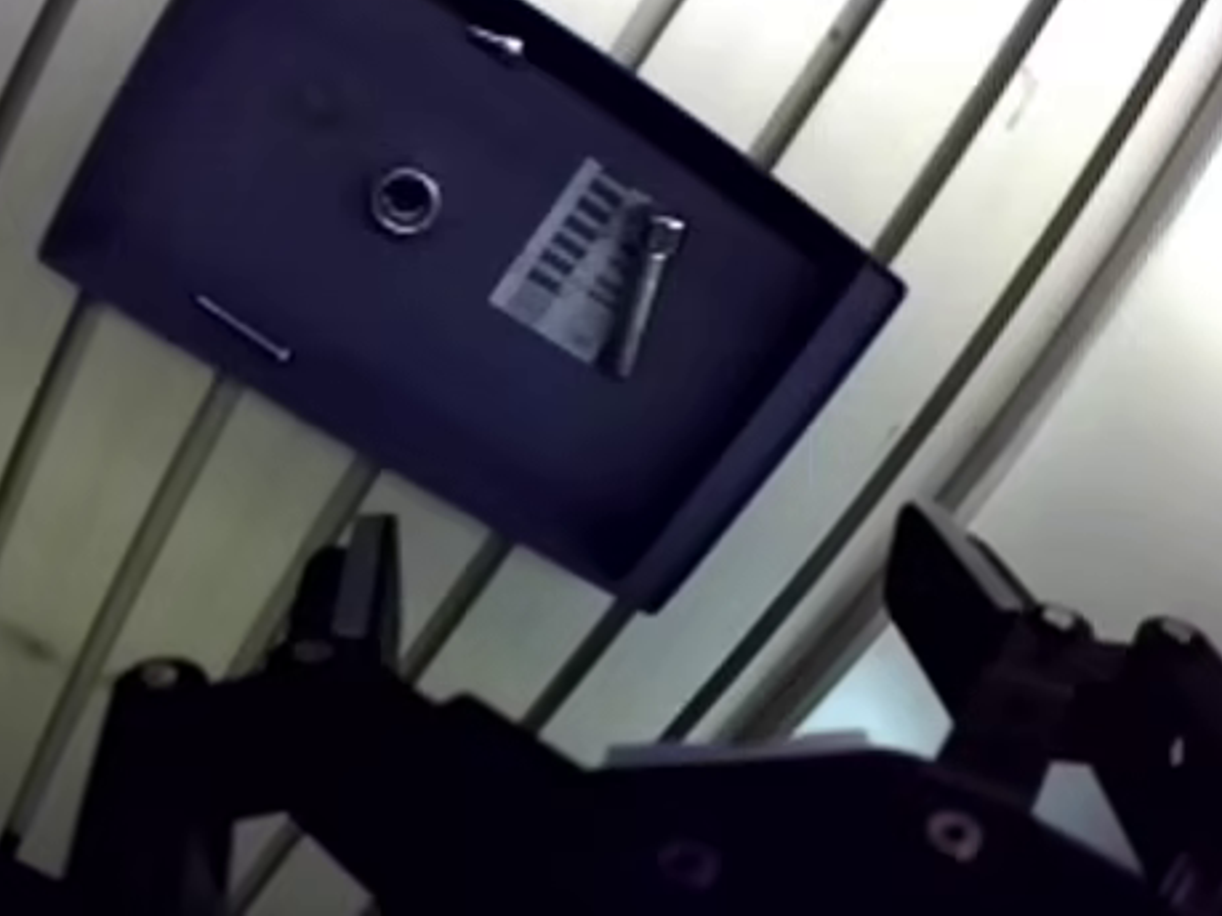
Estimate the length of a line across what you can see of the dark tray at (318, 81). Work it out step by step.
Real span ≈ 12.6 cm
Opposite edges: (360, 449), (594, 51)
Apparent span = √((594 - 360)² + (449 - 51)²) = 462 px
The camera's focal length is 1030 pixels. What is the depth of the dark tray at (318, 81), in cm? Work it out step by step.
Depth = focal length × real span / apparent span = 1030 × 12.6 / 462 = 28.1 cm
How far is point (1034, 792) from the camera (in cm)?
8.7
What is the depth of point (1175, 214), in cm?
28.0
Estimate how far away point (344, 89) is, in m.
0.270
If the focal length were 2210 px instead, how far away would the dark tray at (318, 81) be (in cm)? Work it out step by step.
Depth = focal length × real span / apparent span = 2210 × 12.6 / 462 = 60.3 cm
